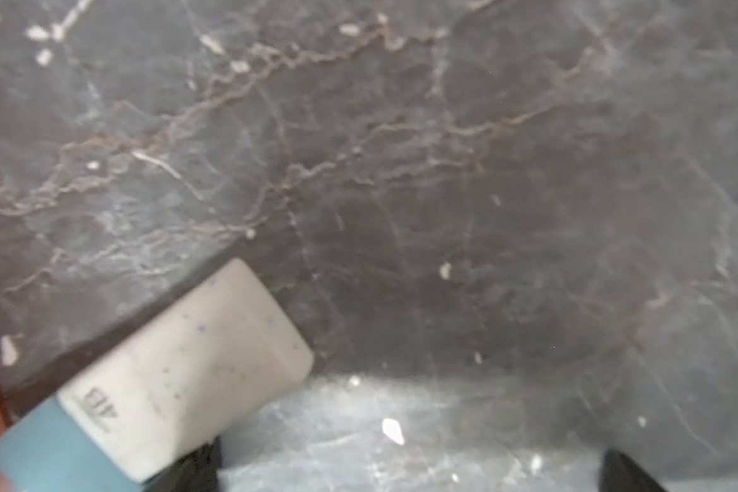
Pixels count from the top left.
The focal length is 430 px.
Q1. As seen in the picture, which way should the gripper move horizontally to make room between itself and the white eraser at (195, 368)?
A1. Right.

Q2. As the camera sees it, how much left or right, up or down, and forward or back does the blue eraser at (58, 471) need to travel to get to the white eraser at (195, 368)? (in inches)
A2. Right 1.2 in; up 0.9 in; back 0.1 in.

